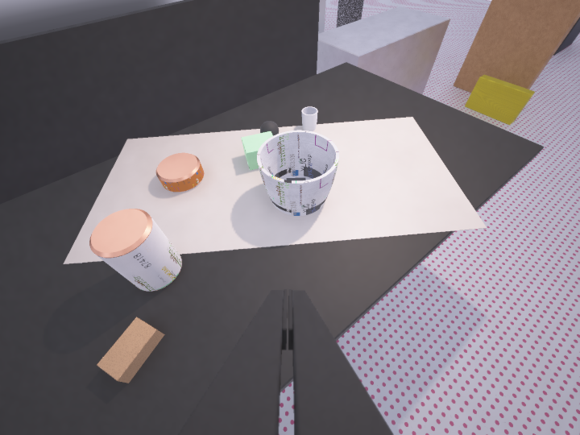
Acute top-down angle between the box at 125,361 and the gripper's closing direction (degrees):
63°
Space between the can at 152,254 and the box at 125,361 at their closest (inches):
1.7 in
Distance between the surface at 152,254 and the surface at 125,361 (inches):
5.0 in
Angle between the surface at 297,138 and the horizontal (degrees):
87°
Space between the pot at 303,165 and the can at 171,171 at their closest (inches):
5.4 in
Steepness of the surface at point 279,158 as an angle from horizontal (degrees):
82°
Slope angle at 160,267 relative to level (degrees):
90°
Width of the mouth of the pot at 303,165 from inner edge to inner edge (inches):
4.8 in
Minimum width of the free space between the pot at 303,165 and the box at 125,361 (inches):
9.8 in
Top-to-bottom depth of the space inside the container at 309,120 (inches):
1.4 in
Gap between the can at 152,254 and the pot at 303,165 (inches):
6.6 in
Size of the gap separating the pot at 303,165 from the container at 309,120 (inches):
5.4 in
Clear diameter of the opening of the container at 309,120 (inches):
1.3 in
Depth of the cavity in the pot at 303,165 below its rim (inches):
3.6 in
